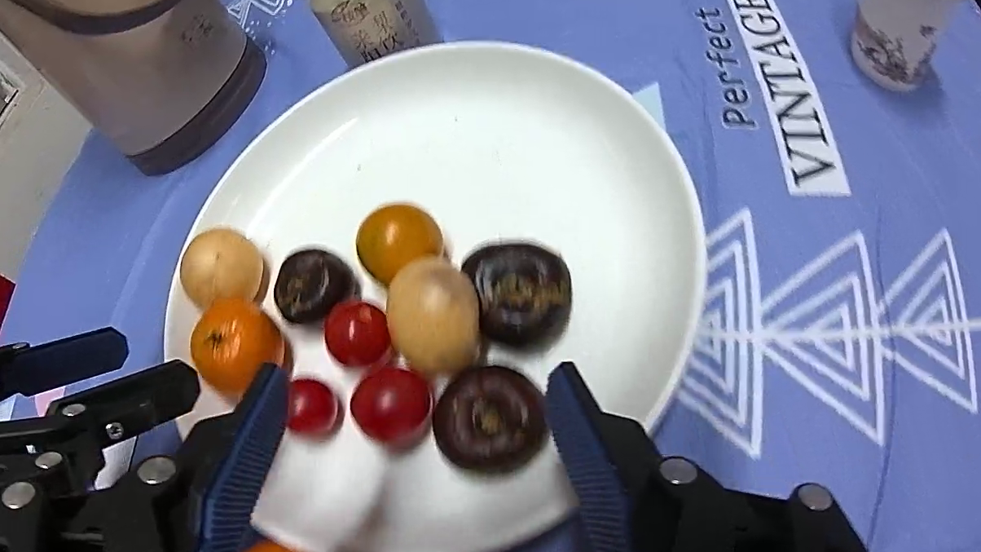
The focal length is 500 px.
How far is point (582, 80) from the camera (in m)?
0.225
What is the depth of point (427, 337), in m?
0.183
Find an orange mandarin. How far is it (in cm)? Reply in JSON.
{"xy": [235, 345], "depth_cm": 20.7}
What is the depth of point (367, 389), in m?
0.185
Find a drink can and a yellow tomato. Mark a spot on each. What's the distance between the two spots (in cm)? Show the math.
Drink can: pixel (371, 1), depth ≈ 26.1 cm
Yellow tomato: pixel (400, 241), depth ≈ 21.0 cm
Offset across the image ≈ 13.9 cm
Depth offset = 26.1 − 21.0 = 5.1 cm
Distance = √(offset across the image² + depth offset²) = √(13.9² + 5.1²) = 14.8 cm
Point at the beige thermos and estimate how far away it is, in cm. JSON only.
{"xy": [90, 5], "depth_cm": 25.1}
